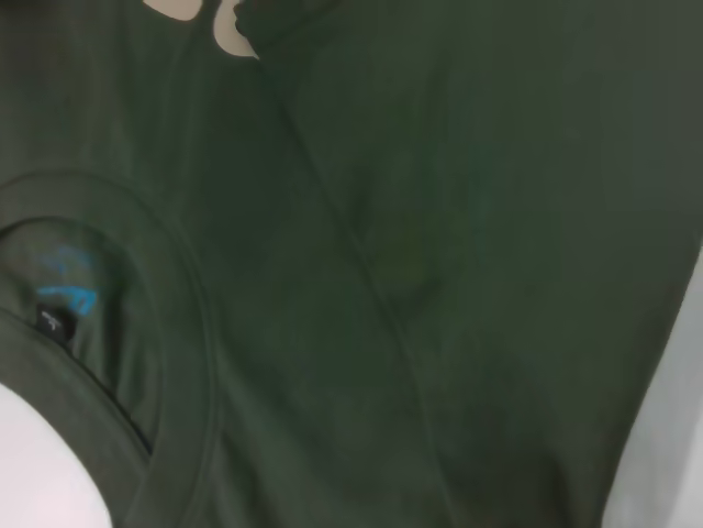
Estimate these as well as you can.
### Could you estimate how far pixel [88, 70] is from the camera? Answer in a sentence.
Pixel [88, 70] is at a depth of 30.6 centimeters.

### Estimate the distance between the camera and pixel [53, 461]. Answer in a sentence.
The camera sees pixel [53, 461] at a depth of 29.2 centimeters.

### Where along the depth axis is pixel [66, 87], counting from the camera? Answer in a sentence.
The depth of pixel [66, 87] is 30.9 centimeters.

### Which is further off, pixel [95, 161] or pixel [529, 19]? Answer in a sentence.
Between pixel [95, 161] and pixel [529, 19], the object deeper in the scene is pixel [95, 161].

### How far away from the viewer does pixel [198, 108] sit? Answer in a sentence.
The depth of pixel [198, 108] is 28.5 centimeters.

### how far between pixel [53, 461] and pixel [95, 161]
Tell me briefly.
Straight-line distance, pixel [53, 461] to pixel [95, 161]: 13.3 centimeters.

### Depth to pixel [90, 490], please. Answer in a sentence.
Pixel [90, 490] appears at a camera distance of 28.1 centimeters.

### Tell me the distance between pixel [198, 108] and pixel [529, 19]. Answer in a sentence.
The real-world distance between pixel [198, 108] and pixel [529, 19] is approximately 13.9 centimeters.

